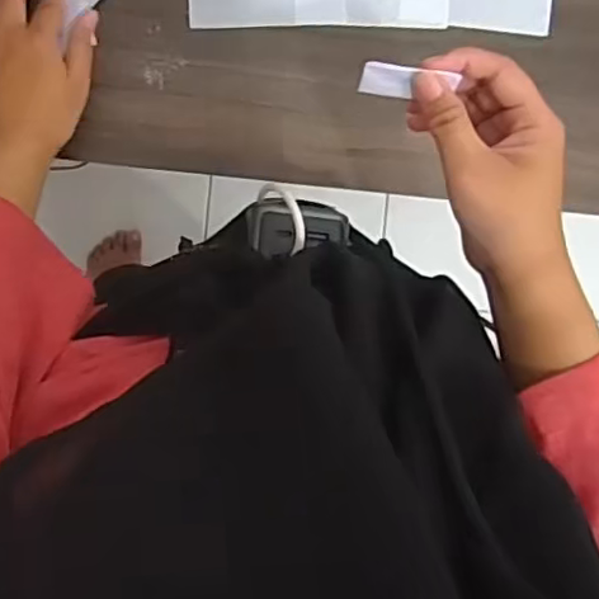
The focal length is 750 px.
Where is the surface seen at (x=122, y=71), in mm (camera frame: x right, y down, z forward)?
(-121, -156, 485)

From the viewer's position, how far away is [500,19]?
0.530 m

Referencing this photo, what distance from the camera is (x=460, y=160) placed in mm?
343

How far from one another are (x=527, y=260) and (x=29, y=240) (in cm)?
25.0

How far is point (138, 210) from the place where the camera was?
1.239 metres

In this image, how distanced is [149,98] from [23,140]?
0.108 meters

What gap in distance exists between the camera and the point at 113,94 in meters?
0.483

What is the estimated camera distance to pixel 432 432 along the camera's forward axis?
279 millimetres

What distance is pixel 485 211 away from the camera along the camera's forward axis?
344 millimetres

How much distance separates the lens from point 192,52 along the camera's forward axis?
0.496 metres

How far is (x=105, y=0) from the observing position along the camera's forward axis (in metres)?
0.474

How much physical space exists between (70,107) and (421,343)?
0.852ft

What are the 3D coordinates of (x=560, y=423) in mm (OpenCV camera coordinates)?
(113, 52, 351)

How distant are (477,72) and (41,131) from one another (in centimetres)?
24.7

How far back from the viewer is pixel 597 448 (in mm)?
346

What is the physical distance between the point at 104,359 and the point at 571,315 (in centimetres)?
22.1

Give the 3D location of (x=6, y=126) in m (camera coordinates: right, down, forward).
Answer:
(-0.170, -0.100, 0.409)
